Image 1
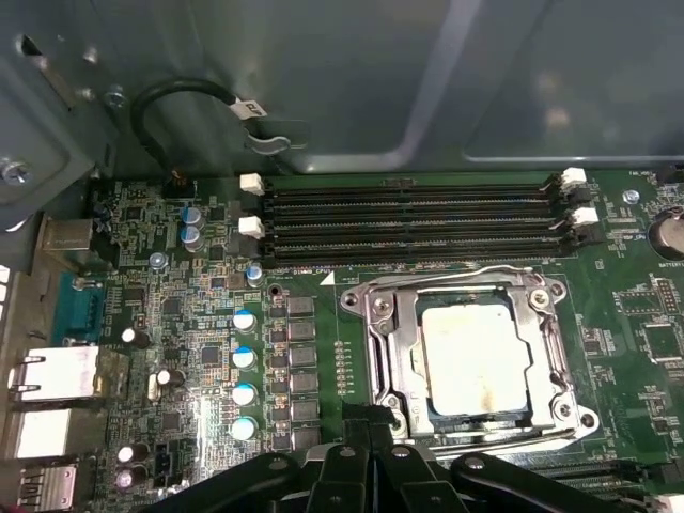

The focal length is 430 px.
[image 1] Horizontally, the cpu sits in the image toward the right.
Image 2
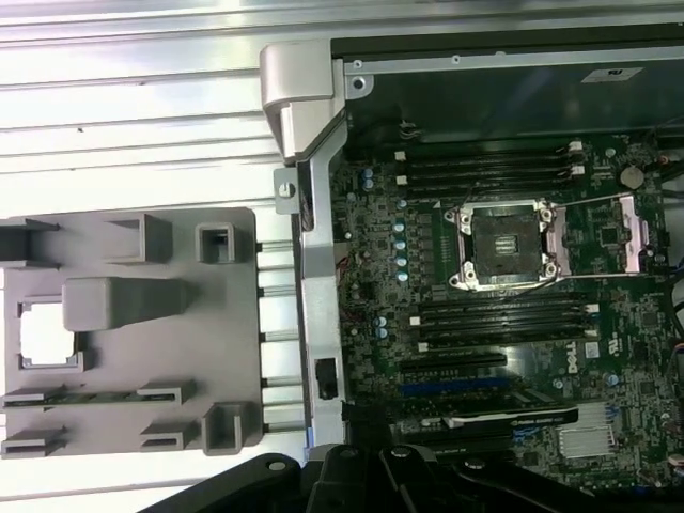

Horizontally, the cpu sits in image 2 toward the left.
